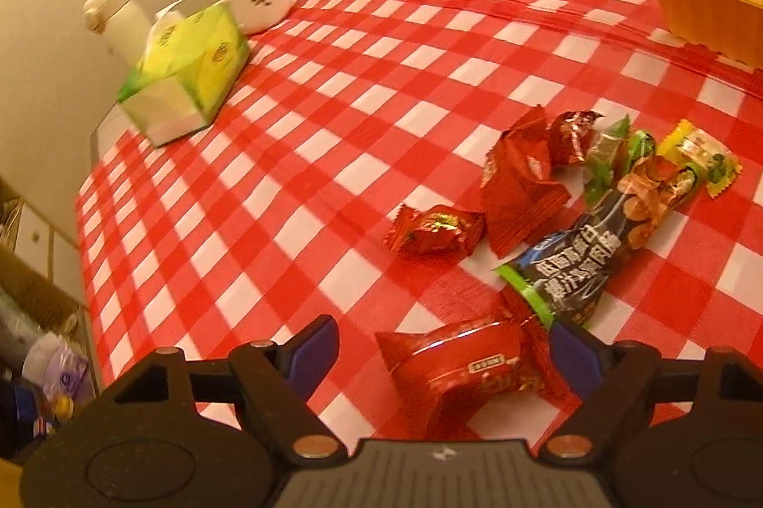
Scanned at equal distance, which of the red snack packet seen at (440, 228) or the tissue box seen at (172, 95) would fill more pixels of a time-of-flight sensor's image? The tissue box.
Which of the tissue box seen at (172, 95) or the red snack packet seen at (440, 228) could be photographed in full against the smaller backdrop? The red snack packet.
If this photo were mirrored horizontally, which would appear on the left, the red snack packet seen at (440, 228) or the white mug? The red snack packet.
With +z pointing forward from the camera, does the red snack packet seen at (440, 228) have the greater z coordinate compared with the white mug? No.
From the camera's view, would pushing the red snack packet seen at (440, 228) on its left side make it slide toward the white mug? No.
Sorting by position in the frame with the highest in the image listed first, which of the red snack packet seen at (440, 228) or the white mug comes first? The white mug.
